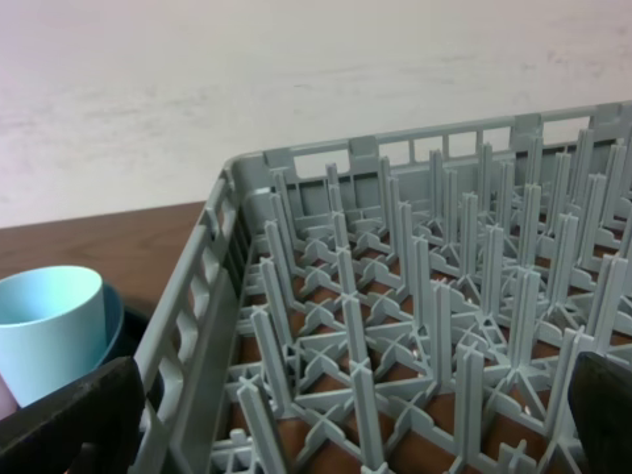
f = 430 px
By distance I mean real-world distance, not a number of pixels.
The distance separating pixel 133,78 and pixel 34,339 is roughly 38.5 centimeters.
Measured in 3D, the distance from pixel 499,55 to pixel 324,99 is 23.3 centimeters.
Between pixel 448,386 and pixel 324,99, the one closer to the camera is pixel 448,386.
